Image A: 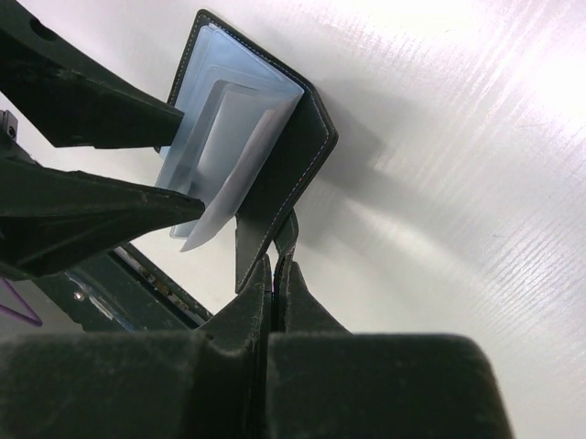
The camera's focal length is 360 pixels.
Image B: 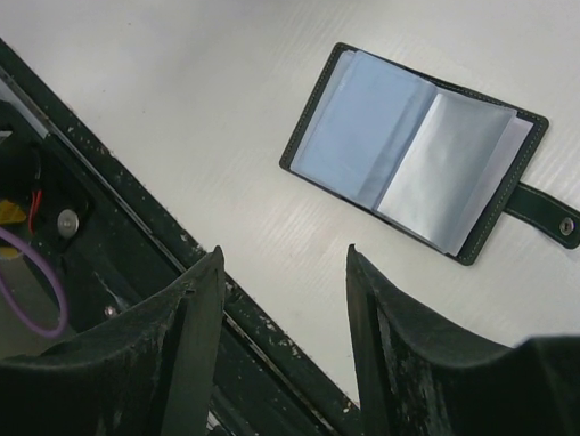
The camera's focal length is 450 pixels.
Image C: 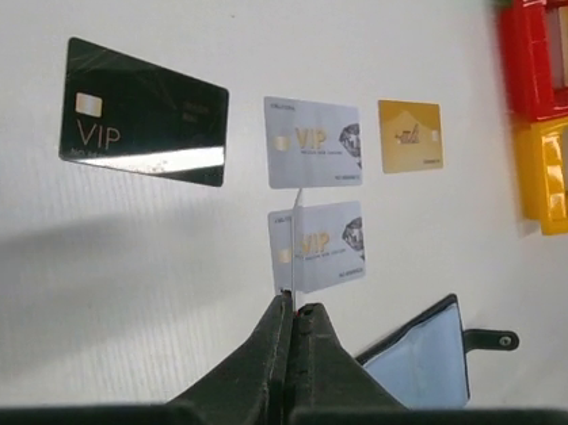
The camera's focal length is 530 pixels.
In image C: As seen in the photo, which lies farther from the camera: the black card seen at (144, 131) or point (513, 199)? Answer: Of the black card seen at (144, 131) and point (513, 199), the one farther from the camera is point (513, 199).
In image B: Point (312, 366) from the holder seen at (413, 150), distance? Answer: Straight-line distance, point (312, 366) to the holder seen at (413, 150): 6.9 inches.
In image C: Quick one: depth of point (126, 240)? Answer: Along the camera's viewing axis, point (126, 240) is 10.0 inches out.
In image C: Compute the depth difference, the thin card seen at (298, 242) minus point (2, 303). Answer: From the camera, the thin card seen at (298, 242) is more distant than point (2, 303) by 4.4 inches.
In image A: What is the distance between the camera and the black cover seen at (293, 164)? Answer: The camera sees the black cover seen at (293, 164) at a depth of 6.8 inches.
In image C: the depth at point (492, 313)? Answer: The picture puts point (492, 313) at a depth of 20.0 inches.
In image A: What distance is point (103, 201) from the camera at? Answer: Looking through the camera, point (103, 201) is about 5.3 inches away.
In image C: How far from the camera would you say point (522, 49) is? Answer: Along the camera's viewing axis, point (522, 49) is 19.8 inches out.
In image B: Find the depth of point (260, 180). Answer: The distance between the lens and point (260, 180) is 14.2 inches.
